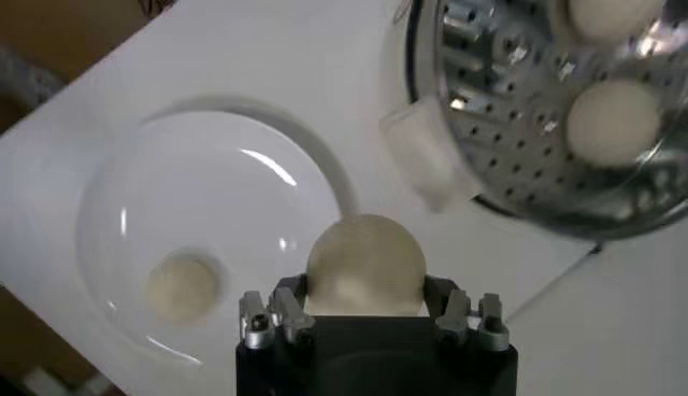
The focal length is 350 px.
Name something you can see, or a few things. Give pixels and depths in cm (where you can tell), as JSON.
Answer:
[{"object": "flat white plate", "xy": [215, 204], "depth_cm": 44.9}, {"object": "cream-white baozi", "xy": [366, 265]}, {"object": "steamer", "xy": [538, 161], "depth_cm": 33.3}]

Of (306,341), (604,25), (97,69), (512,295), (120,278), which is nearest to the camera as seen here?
(306,341)

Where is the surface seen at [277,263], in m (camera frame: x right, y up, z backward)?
(-0.094, -0.085, -0.474)

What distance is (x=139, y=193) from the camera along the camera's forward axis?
1.420 ft

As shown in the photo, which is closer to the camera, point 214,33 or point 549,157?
point 549,157

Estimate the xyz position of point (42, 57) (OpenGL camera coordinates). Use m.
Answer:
(-0.880, 0.408, -1.006)

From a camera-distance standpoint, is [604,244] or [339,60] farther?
[604,244]

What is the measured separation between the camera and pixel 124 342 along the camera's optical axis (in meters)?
0.47

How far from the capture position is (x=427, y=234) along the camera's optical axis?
1.633 ft

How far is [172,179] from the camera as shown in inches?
17.14

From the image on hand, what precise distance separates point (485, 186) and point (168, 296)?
0.41 m

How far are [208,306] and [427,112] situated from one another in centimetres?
38.7

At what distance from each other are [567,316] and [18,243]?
0.77 meters

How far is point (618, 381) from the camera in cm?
60.2

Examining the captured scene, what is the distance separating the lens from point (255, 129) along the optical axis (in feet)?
1.40

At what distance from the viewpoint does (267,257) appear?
471mm

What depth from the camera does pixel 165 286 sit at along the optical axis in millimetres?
456

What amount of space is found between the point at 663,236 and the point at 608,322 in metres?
0.16
